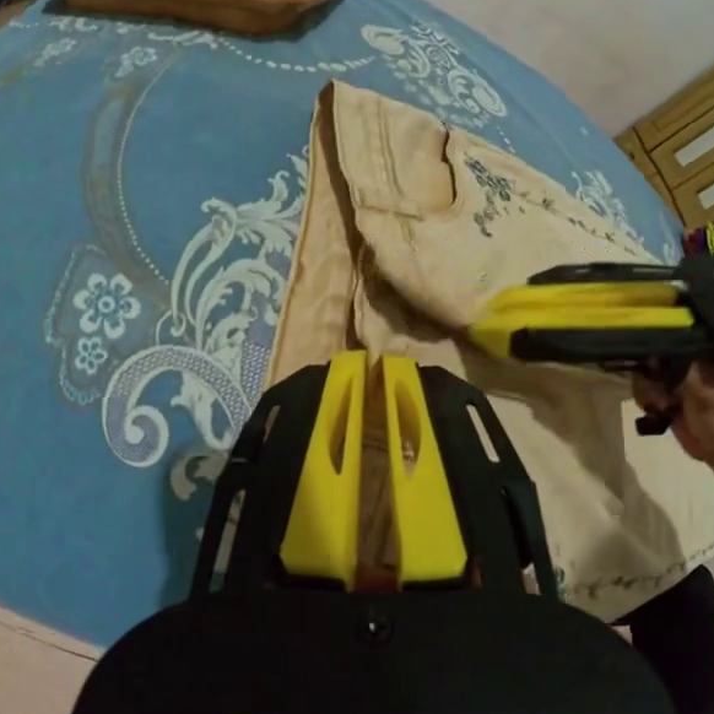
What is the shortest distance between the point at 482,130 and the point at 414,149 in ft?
0.670

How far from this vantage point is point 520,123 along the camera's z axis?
47.4cm

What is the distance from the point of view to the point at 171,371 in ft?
0.631

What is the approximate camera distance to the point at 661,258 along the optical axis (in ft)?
2.036

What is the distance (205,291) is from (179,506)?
0.134 m

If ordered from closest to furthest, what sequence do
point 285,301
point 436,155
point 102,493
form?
point 102,493
point 285,301
point 436,155

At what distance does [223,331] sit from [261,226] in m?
0.088

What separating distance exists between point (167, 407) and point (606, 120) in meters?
3.304

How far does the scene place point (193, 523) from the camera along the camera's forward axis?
0.561 ft

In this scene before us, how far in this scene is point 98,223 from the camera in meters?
0.195

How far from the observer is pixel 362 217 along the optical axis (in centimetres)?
25.1

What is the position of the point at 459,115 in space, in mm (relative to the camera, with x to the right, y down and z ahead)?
(138, -339, 403)

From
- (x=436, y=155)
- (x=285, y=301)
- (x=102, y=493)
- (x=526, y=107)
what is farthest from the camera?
(x=526, y=107)

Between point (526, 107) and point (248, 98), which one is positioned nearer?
point (248, 98)

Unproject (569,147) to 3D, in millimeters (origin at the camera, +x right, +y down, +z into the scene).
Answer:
(417, -423, 534)

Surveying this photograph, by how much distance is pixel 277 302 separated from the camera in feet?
0.759

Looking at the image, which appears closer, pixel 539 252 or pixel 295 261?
pixel 295 261

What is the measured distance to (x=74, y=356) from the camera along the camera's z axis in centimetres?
17.0

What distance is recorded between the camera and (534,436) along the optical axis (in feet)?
0.900

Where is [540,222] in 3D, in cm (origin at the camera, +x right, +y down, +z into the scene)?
(22.4, -16.8, 37.1)

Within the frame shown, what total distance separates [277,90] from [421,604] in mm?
413

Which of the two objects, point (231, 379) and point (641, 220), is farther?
point (641, 220)

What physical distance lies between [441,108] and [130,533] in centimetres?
55.0
